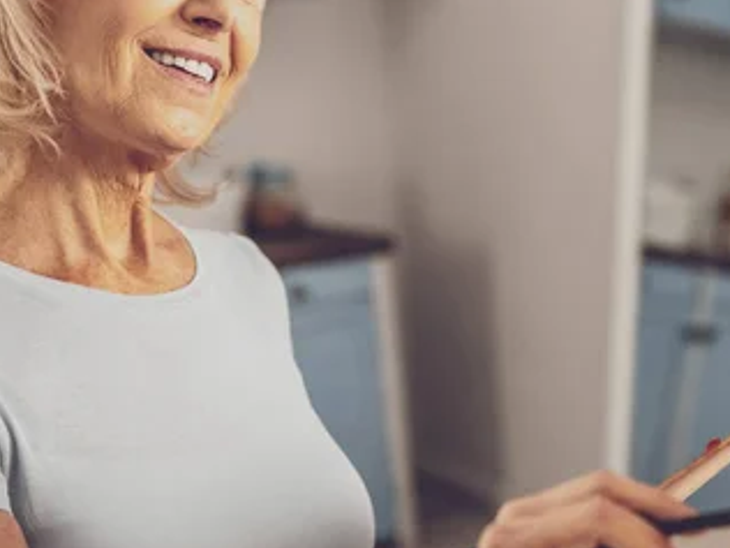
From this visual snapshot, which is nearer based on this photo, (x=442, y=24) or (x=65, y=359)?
(x=65, y=359)

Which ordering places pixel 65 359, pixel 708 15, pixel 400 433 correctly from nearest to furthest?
1. pixel 65 359
2. pixel 708 15
3. pixel 400 433

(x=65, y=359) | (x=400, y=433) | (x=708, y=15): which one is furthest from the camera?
(x=400, y=433)

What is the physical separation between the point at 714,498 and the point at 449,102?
1.23 m

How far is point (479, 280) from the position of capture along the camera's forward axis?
11.7ft

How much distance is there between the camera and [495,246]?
11.4ft

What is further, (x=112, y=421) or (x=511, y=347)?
(x=511, y=347)

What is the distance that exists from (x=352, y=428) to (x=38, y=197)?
2464 mm

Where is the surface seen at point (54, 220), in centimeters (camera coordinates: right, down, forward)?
(-15, -3, 78)

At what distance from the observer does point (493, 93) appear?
134 inches

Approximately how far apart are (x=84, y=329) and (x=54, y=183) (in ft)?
0.24

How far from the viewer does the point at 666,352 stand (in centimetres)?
282

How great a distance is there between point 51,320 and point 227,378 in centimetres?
10

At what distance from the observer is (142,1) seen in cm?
76

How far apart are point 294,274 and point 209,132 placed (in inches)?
90.1

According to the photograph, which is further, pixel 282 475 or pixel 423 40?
pixel 423 40

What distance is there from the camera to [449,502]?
3.62 m

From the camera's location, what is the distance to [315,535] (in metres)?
0.83

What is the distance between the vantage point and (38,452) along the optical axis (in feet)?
2.38

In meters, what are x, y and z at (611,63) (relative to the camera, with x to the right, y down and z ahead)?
(0.46, -0.40, 3.03)

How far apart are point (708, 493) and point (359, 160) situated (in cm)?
135

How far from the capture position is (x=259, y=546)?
796 mm

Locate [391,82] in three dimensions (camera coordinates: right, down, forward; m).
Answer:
(0.06, -0.44, 3.73)
